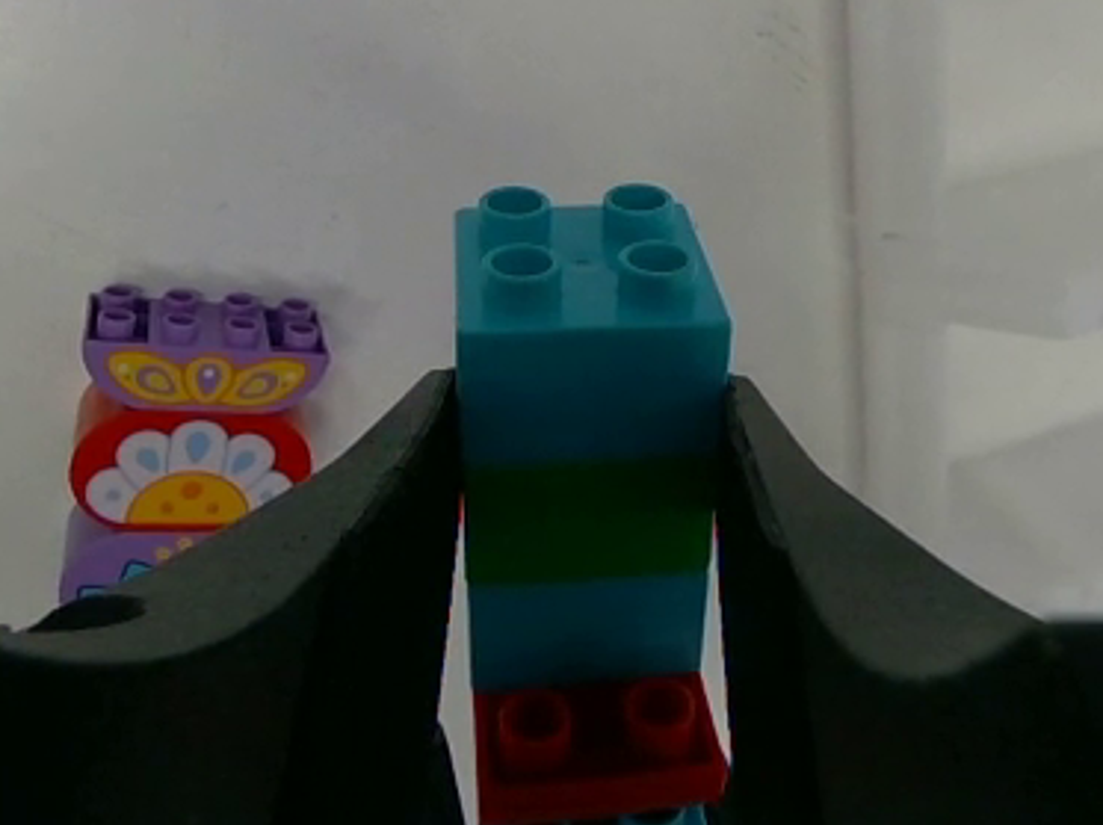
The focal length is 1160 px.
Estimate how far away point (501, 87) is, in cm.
34.4
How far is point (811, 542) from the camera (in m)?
0.09
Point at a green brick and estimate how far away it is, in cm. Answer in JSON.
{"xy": [566, 518], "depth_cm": 14.2}
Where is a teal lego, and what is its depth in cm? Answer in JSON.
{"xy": [592, 311], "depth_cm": 13.4}
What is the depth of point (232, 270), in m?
0.34
